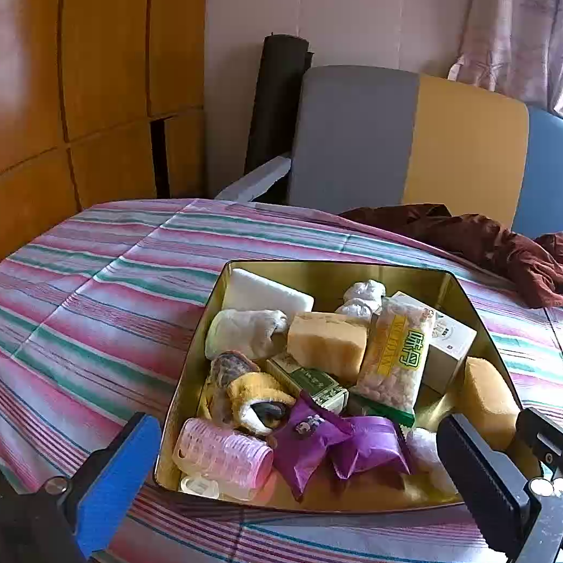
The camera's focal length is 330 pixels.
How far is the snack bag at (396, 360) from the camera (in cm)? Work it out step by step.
Physical span ≈ 5.0 cm
Opposite edges: (365, 353), (424, 367)
Apparent span = √((424 - 365)² + (367 - 353)²) = 61 px
Distance from the camera = focal length × physical span / apparent span = 330 × 5.0 / 61 = 27.0 cm
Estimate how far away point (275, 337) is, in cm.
29.5
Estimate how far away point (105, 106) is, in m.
0.721
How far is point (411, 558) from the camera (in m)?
0.179
